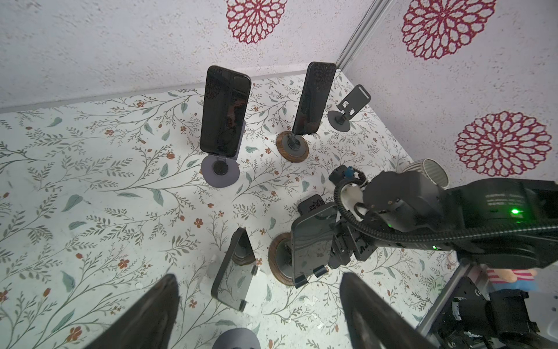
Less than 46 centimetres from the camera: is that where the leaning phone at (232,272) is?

Yep.

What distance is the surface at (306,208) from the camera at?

Approximately 45.0 centimetres.

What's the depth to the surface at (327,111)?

Approximately 65.2 centimetres.

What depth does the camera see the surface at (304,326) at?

Approximately 35.2 centimetres.

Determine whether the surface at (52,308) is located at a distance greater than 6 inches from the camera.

Yep.

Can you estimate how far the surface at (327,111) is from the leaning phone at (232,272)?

Approximately 58.1 centimetres.

